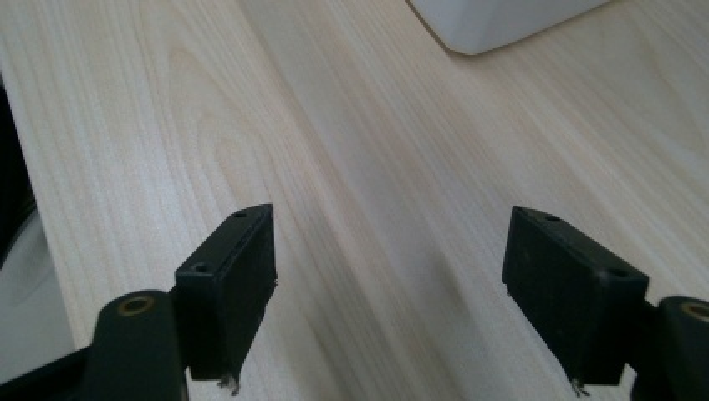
### Is the spot at (644, 184) nearer to the camera than the spot at (184, 306), or the other way round?
spot at (184, 306)

### How far into the scene is the spot at (251, 370), counting from the camera, in centimeters? Leave out the unit.
11.8

### what's the real distance the bin at (500, 22) to the spot at (372, 303)
[centimeters] Leave out the unit.
11.5

### Give the depth of the bin at (500, 22) relative to the camera. [centimeters] Leave out the unit.
13.8

### The spot at (246, 167) is less than 6 cm from camera, true? Return a boolean.
false

### More than 7.9 cm between the camera and the spot at (362, 87)? Return a boolean.
true

